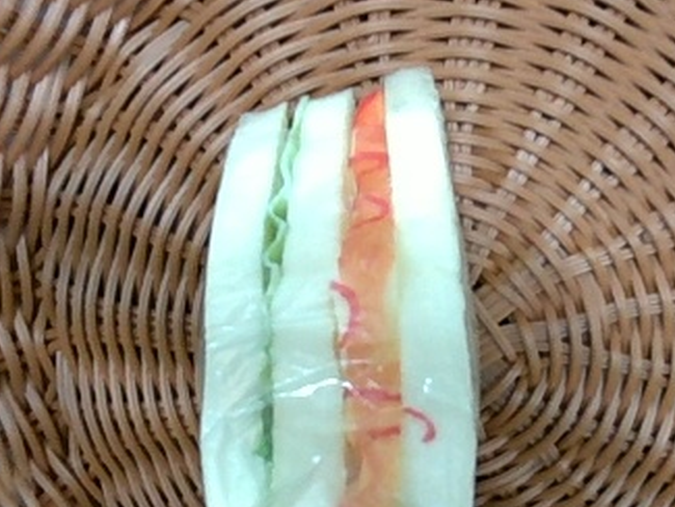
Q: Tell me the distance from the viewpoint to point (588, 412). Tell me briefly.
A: I'd say 20.3 centimeters.
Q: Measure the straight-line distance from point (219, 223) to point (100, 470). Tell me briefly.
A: Somewhere around 9.3 centimeters.
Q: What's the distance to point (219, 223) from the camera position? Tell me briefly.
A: The depth is 17.8 centimeters.
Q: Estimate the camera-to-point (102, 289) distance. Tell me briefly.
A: It's roughly 22.4 centimeters from the lens.
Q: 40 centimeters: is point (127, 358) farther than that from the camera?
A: Nope
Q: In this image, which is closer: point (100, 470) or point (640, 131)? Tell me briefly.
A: Point (640, 131).
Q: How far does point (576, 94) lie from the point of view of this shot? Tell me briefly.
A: Roughly 19.8 centimeters from the viewpoint.
